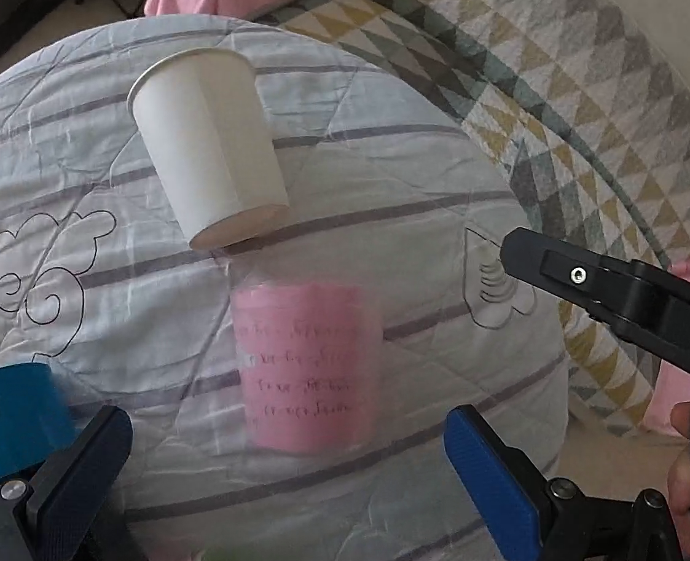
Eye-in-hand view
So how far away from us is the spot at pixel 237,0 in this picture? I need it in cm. 57.7 centimeters.
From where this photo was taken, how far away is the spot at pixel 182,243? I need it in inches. 7.3 inches.
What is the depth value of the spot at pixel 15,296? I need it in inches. 5.8 inches.
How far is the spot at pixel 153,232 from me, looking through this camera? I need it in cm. 18.3 centimeters.
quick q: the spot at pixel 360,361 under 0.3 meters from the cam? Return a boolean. True
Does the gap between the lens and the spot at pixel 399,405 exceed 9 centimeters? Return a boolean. True
